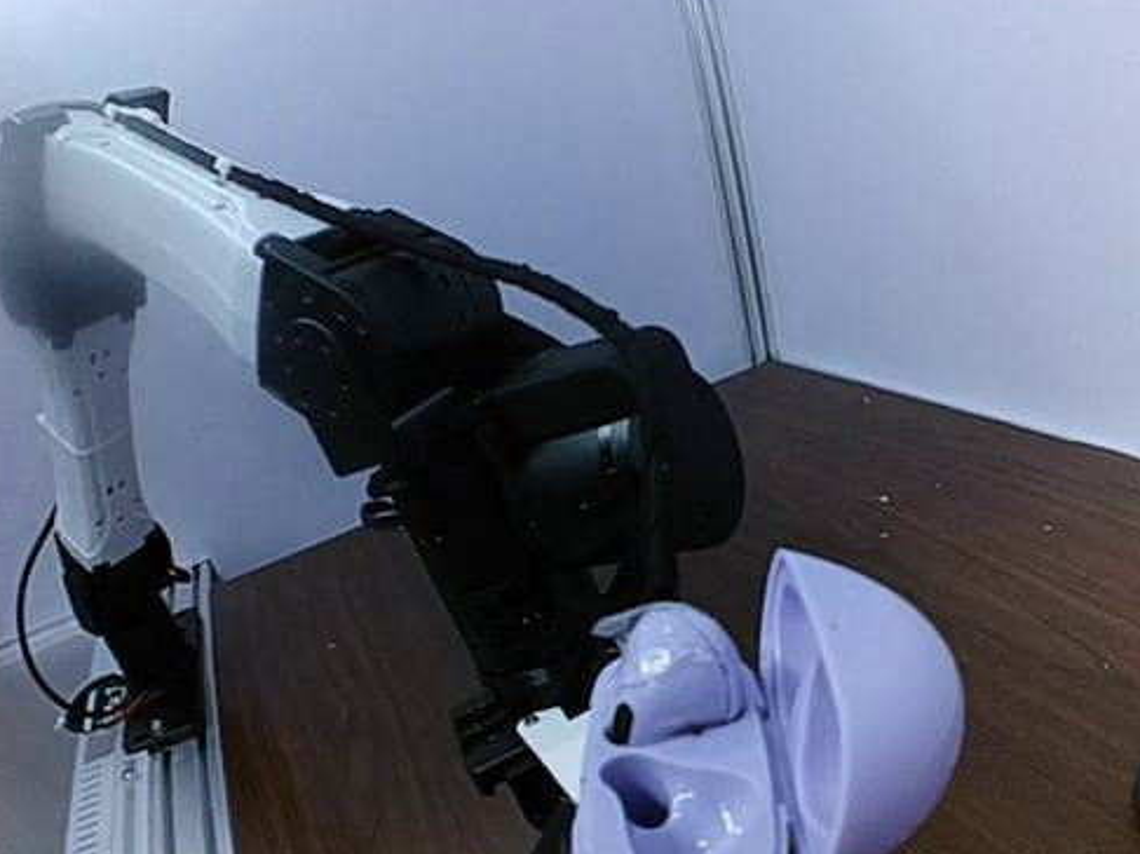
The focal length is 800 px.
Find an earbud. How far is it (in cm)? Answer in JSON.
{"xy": [679, 683], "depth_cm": 8.2}
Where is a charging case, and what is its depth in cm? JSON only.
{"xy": [833, 763], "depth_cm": 6.8}
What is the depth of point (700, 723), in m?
0.082
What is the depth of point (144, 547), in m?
0.490
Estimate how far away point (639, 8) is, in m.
0.856
